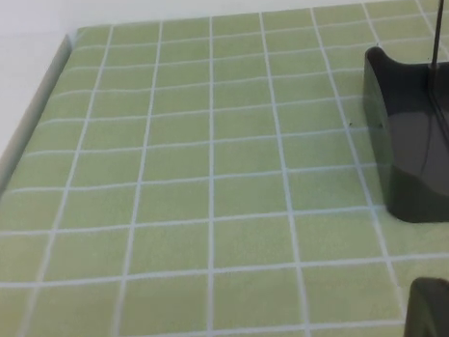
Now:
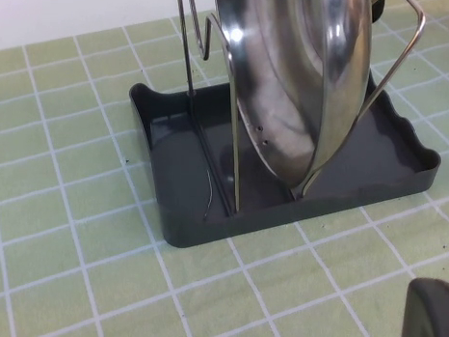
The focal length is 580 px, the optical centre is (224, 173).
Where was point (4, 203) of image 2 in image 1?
[221, 141]
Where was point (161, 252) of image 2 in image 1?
[378, 216]
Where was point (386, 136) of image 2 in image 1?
out of view
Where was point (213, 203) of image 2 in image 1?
[446, 179]
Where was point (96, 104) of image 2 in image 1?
[325, 69]
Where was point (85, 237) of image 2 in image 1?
[296, 186]
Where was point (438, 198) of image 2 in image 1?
out of view
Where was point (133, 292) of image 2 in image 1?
[341, 248]
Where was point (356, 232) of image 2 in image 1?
out of view
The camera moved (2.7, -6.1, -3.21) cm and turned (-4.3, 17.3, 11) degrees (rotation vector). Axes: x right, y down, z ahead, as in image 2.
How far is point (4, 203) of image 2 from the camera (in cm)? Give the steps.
Match in image 1: (221, 141)
Lens distortion: small
Without the rotation = (221, 141) rotated by (4.3, -17.3, -11) degrees = (29, 113)
Parallax in y = 113 - 203 = -90 px
Pixels from centre = 113 - 173 = -60 px
Depth = (focal length * move down - pixels from centre * move ahead) / parallax = (580 * (-6.1) - (-60) * (-3.21)) / (-90) = (-3538 - 192.6) / (-90) = -3730.6 / (-90) = 41.5 cm
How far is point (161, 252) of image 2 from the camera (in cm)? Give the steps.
Match in image 1: (378, 216)
Lens distortion: small
Without the rotation = (378, 216) rotated by (4.3, -17.3, -11) degrees = (201, 159)
Parallax in y = 159 - 252 = -93 px
Pixels from centre = 159 - 173 = -14 px
Depth = (focal length * move down - pixels from centre * move ahead) / parallax = (580 * (-6.1) - (-14) * (-3.21)) / (-93) = (-3538 - 44.94) / (-93) = -3582.94 / (-93) = 38.5 cm
